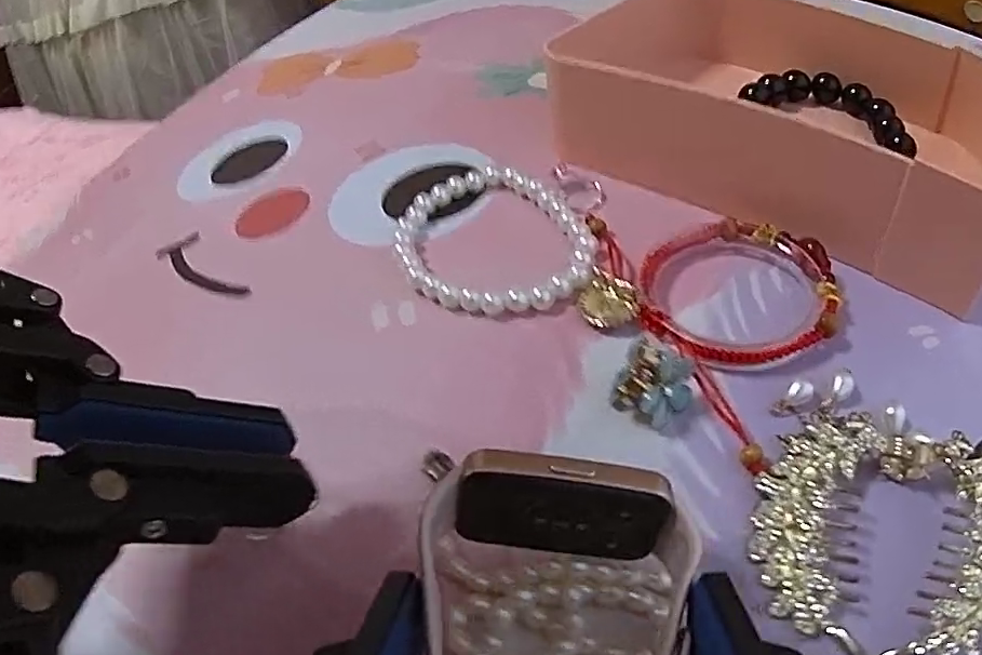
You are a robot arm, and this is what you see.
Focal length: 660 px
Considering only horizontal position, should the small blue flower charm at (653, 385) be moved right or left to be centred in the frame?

Left

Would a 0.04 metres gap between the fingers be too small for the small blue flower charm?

No

